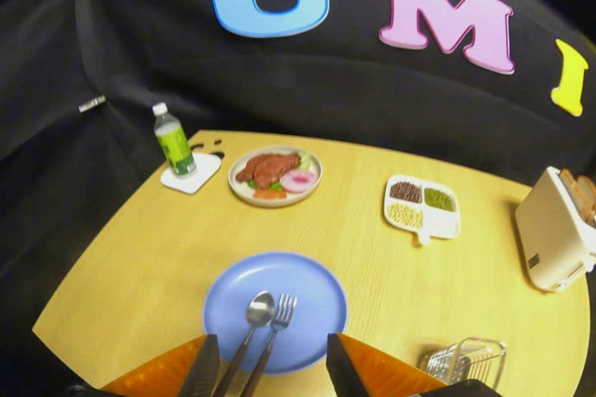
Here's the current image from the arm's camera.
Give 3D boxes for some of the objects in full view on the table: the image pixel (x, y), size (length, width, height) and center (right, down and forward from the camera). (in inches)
white divided tray: [437, 222], [6.4, 5.4, 0.6], [9.6, 1.1, 19.5] in

